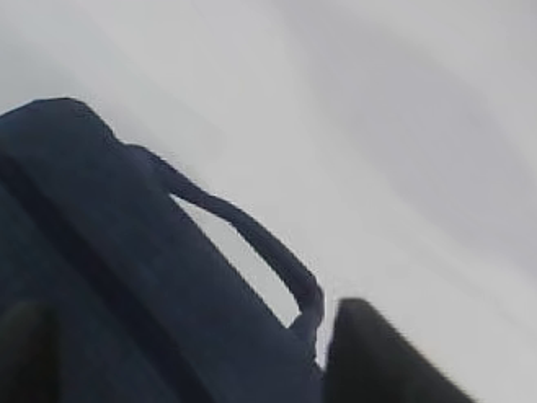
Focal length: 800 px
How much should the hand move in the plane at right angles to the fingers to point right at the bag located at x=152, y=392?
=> 1.4 centimetres left; 11.5 centimetres down.
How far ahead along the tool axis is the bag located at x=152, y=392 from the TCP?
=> 14.4 centimetres.
